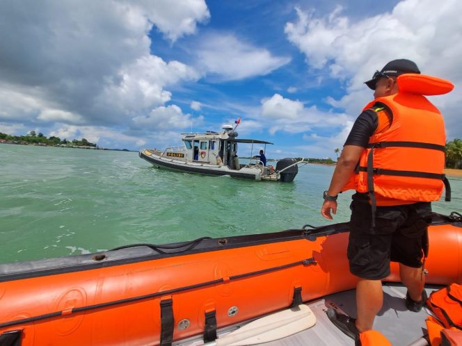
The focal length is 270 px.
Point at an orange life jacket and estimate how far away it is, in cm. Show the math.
Location: (407, 146)
Edge pixels: (373, 210), (426, 76)
Span in the image = sqrt((426 - 373)**2 + (210 - 76)**2) = 144 px
Physical span ~ 77.6 cm
Depth = focal length * physical span / span in the image = 270 * 77.6 / 144 = 145.5 cm
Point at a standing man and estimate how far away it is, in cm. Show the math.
Location: (389, 186)
Edge pixels: (367, 330), (408, 61)
Span in the image = sqrt((408 - 367)**2 + (330 - 61)**2) = 272 px
Physical span ~ 150.7 cm
Depth = focal length * physical span / span in the image = 270 * 150.7 / 272 = 149.6 cm
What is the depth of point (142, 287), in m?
1.518
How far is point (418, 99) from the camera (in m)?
1.505
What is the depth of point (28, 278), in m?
1.442
